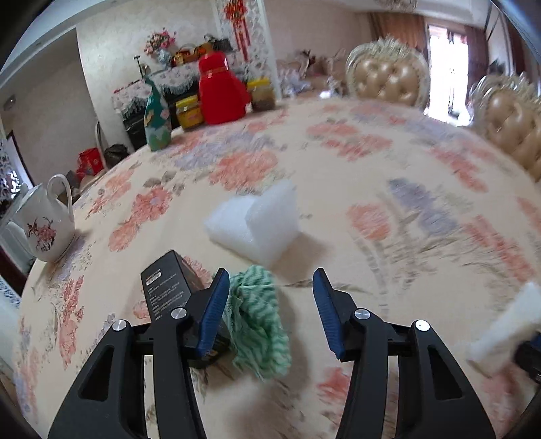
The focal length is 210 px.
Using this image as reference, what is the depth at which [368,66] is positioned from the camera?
2.790ft

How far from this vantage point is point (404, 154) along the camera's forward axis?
0.952 ft

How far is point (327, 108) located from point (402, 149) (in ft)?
1.097

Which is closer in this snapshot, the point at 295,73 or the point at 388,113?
the point at 388,113

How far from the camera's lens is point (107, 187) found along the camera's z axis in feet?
1.387

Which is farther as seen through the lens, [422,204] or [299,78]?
[299,78]

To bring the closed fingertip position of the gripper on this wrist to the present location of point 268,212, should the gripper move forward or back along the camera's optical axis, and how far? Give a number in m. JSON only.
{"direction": "forward", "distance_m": 0.020}

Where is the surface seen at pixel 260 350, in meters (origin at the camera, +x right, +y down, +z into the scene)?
(-0.007, 0.075, 0.107)

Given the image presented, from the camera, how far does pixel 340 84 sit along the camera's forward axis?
275.0 centimetres

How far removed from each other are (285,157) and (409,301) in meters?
0.275

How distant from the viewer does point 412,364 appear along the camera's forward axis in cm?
4.9

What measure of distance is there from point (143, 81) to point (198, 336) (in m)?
2.382

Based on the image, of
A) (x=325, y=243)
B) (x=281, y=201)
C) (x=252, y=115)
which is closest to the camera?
(x=281, y=201)

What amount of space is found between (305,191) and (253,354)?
194mm

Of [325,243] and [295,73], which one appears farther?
[295,73]

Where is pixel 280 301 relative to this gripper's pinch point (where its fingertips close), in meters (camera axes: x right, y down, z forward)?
(0.006, 0.026, 0.023)

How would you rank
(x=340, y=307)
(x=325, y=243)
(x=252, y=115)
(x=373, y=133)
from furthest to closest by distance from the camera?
(x=252, y=115), (x=373, y=133), (x=325, y=243), (x=340, y=307)

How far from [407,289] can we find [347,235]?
78 mm

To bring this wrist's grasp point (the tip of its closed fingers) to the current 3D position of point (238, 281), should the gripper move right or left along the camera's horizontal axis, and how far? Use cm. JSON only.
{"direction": "left", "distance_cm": 2.3}

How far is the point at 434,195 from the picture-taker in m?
0.207

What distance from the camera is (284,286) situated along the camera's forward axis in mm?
163

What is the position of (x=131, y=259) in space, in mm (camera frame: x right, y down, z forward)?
(-174, 45, 213)

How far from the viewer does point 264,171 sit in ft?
1.006

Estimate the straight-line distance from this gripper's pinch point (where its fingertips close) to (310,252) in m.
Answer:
0.065

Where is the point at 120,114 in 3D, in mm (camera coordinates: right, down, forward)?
(-1510, -1078, 1449)

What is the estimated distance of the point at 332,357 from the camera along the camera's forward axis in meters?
0.114
